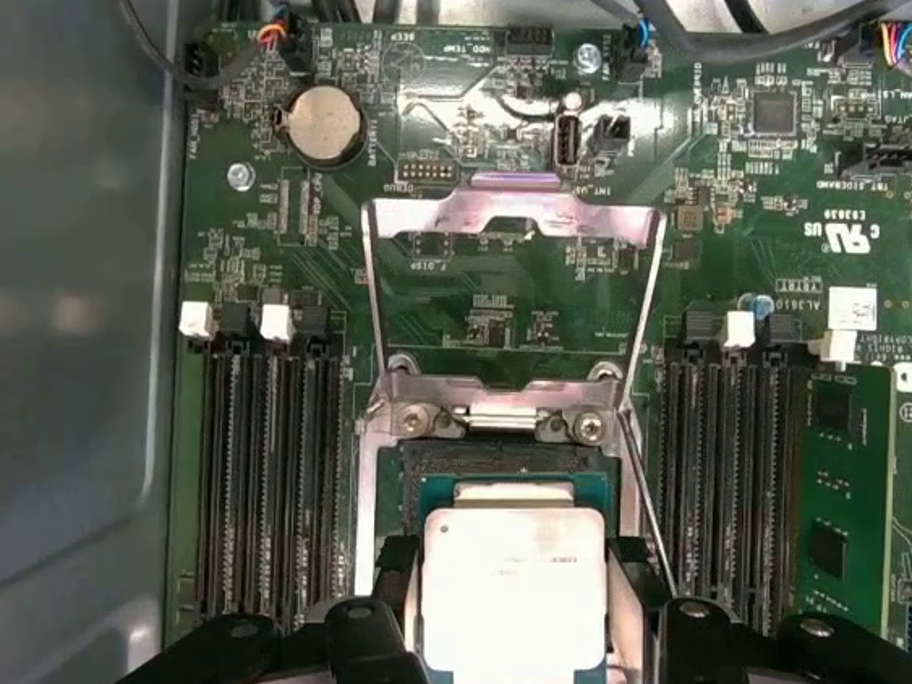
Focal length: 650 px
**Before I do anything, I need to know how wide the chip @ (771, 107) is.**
Around 1.1 centimetres

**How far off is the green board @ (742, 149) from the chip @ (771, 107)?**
Around 1.4 centimetres

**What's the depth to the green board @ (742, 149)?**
Around 17.5 centimetres

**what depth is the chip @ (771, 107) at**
Around 17.5 centimetres

